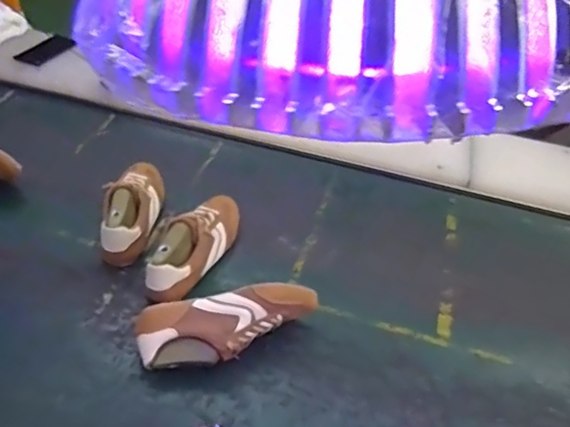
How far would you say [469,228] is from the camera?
112.6 cm

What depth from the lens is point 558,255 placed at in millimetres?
1094

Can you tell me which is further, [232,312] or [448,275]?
[448,275]

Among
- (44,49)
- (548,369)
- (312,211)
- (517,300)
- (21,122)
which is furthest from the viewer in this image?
(44,49)

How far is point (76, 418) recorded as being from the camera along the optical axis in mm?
723

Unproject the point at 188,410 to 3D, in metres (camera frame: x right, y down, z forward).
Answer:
(-0.131, 0.266, 0.744)

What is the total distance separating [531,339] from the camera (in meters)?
0.90

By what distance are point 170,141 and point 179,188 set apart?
0.15m

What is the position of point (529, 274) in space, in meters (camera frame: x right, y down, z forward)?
(0.467, 0.116, 1.049)

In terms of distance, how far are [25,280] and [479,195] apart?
903mm

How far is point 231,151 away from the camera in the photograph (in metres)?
1.23

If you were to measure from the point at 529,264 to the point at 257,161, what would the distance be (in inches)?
23.21

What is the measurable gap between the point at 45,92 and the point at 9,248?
0.54 metres

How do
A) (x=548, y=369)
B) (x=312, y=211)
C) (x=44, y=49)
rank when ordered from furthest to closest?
(x=44, y=49) → (x=312, y=211) → (x=548, y=369)

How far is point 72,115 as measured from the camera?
1311 millimetres

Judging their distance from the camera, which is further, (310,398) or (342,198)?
(342,198)

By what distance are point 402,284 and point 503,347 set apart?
0.19 meters

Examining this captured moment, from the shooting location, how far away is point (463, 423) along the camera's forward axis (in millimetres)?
771

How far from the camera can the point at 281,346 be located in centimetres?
83.5

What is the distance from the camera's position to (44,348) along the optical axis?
31.46 inches

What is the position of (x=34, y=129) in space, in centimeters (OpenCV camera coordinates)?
(-57.4, -19.3, 126.1)

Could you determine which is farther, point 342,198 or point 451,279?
point 342,198

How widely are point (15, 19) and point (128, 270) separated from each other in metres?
0.98
